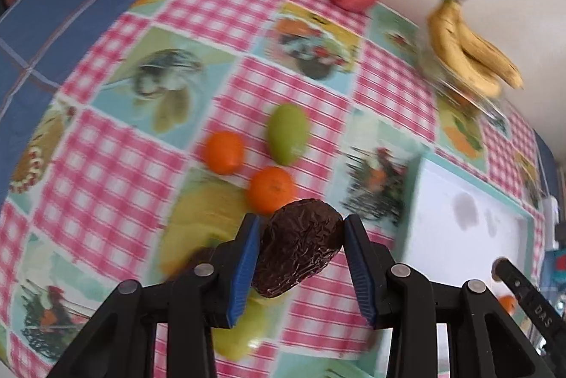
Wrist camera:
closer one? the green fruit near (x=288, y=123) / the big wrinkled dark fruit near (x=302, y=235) The big wrinkled dark fruit.
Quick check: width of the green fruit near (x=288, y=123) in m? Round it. 0.03 m.
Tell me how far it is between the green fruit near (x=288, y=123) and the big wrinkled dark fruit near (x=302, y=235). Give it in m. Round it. 0.11 m.
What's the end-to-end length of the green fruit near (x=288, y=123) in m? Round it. 0.05 m.
